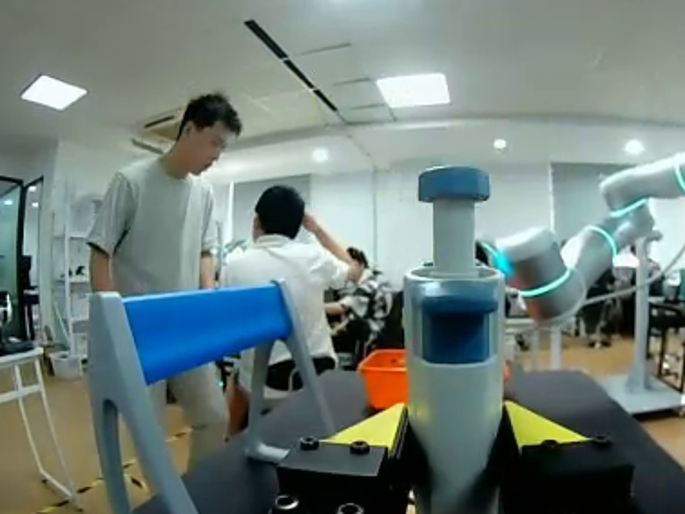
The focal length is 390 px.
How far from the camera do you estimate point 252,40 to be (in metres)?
2.436

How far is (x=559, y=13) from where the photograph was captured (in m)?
1.844

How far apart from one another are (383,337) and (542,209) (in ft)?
12.458

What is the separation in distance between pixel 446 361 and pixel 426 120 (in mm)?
4260

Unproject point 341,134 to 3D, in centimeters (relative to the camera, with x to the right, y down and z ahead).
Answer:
(-5.8, -140.6, 433.5)

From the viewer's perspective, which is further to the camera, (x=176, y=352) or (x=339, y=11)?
(x=339, y=11)

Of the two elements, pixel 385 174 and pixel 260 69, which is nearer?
pixel 260 69

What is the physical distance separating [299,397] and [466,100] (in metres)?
3.512

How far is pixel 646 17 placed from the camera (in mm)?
1559

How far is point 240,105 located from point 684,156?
3772mm

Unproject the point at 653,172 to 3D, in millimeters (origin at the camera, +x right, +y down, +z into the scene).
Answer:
(666, -197, 629)

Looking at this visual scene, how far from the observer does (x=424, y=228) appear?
5532 millimetres

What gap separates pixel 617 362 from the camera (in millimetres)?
2958

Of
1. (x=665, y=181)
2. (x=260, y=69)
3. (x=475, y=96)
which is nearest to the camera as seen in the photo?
(x=665, y=181)

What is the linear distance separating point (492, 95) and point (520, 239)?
3281mm

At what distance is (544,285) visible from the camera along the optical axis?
1.914 feet

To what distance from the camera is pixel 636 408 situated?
1.703m

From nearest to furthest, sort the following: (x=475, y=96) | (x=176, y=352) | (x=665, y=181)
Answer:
(x=176, y=352), (x=665, y=181), (x=475, y=96)

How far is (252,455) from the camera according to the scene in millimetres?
530

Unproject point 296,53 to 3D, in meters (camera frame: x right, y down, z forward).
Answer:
(-0.444, -1.538, 2.670)

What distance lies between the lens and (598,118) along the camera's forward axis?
334.7 centimetres

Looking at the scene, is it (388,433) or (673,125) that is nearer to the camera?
(388,433)

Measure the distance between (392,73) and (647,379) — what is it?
3.186 meters
